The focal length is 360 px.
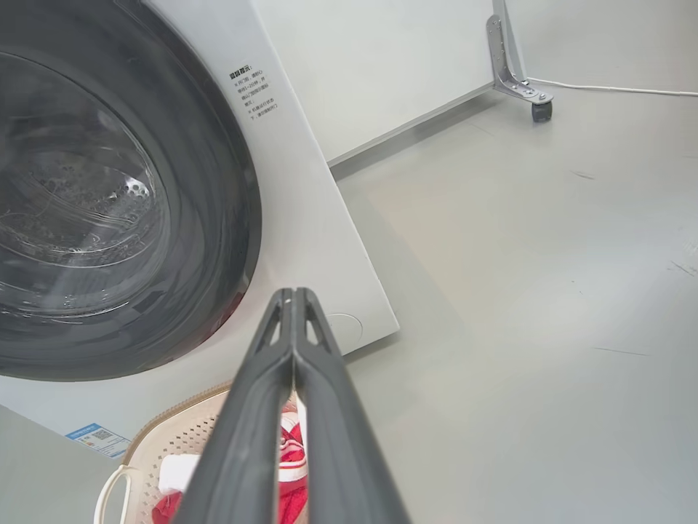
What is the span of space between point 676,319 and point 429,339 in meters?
0.331

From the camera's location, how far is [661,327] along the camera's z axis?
514 millimetres

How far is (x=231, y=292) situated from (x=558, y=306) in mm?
499

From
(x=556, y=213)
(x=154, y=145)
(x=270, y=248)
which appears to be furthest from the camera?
(x=556, y=213)

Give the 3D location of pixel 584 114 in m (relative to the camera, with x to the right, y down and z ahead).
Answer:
(0.567, -0.356, 0.947)

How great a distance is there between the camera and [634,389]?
46.6 centimetres

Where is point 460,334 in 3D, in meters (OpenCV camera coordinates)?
(0.184, 0.122, 0.612)

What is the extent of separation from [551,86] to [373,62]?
536 millimetres

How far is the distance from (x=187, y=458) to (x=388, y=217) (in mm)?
689

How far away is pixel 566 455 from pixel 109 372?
0.588 metres

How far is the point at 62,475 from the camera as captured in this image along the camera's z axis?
66.5 cm

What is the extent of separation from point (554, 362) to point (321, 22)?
0.841 metres

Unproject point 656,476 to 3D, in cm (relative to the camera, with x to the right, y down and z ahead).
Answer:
(33.5, 23.3, 39.2)

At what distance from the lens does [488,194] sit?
2.803ft

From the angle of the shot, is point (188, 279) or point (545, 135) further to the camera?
point (545, 135)

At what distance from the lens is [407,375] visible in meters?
0.587

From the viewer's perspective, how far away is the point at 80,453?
0.700 metres

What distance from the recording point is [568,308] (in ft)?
1.913

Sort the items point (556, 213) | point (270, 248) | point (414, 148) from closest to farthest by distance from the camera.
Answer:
point (270, 248) → point (556, 213) → point (414, 148)

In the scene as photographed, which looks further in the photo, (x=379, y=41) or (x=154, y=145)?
(x=379, y=41)

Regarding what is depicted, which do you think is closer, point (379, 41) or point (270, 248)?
point (270, 248)

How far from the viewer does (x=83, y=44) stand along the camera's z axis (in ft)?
0.920

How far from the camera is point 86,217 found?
15.76 inches
